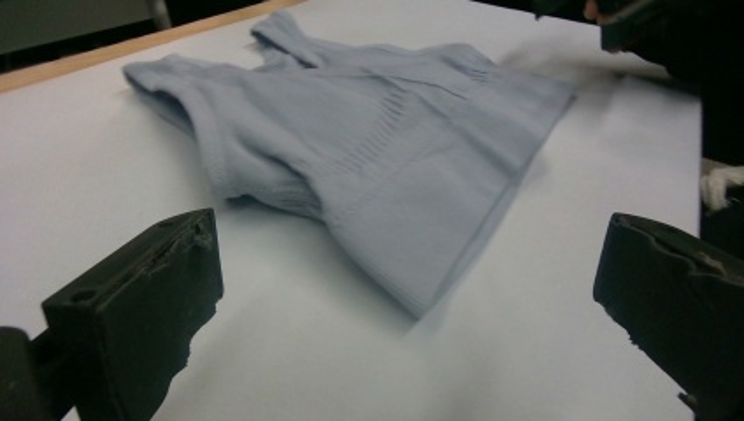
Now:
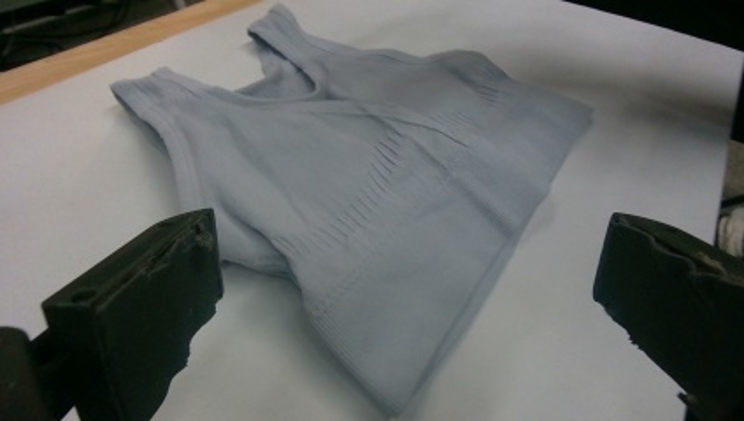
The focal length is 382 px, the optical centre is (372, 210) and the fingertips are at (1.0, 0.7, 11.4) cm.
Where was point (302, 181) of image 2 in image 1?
[315, 125]
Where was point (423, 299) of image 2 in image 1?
[437, 221]
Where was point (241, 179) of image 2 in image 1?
[257, 121]
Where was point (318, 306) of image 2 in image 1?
[339, 216]
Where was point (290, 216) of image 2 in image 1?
[306, 148]
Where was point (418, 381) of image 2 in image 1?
[440, 286]
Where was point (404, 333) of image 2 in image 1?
[422, 246]
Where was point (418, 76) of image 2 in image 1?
[411, 63]
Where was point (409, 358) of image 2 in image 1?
[429, 267]
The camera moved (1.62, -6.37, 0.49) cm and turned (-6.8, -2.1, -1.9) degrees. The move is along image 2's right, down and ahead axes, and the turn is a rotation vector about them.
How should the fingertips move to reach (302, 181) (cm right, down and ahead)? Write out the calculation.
Same point in image 1: (315, 125)
Lens distortion: small
With the camera's turn undone = (315, 125) rotated by (6.8, 2.1, 1.9) degrees = (331, 75)
Parallax in y = 75 - 181 = -106 px
Pixels from centre = 75 - 210 = -135 px
Depth = (focal length * move down - pixels from centre * move ahead) / parallax = (382 * (-6.37) - (-135) * 0.49) / (-106) = (-2433.34 - (-66.15)) / (-106) = -2367.19 / (-106) = 22.3 cm
Right of the camera = (x - centre x) * depth / focal length = (302 - 372) * 22.3 / 382 = -4.1 cm
Down from the camera = (y - centre y) * depth / focal length = (181 - 210) * 22.3 / 382 = -1.7 cm
Offset = (right, down, depth) - fingertips = (-4.1, -1.7, 22.3) - (1.0, 0.7, 11.4) = (-5.1, -2.4, 10.9) cm
Is that point where the fingertips would close? no
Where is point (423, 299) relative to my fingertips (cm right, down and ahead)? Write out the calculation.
Same point in image 1: (437, 221)
Lens distortion: small
With the camera's turn undone = (437, 221) rotated by (6.8, 2.1, 1.9) degrees = (452, 178)
Parallax in y = 178 - 299 = -121 px
Pixels from centre = 178 - 210 = -32 px
Depth = (focal length * move down - pixels from centre * move ahead) / parallax = (382 * (-6.37) - (-32) * 0.49) / (-121) = (-2433.34 - (-15.68)) / (-121) = -2417.66 / (-121) = 20.0 cm
Right of the camera = (x - centre x) * depth / focal length = (423 - 372) * 20.0 / 382 = 2.7 cm
Down from the camera = (y - centre y) * depth / focal length = (299 - 210) * 20.0 / 382 = 4.7 cm
Offset = (right, down, depth) - fingertips = (2.7, 4.7, 20.0) - (1.0, 0.7, 11.4) = (1.7, 4.0, 8.6) cm
Is that point where the fingertips would close? no
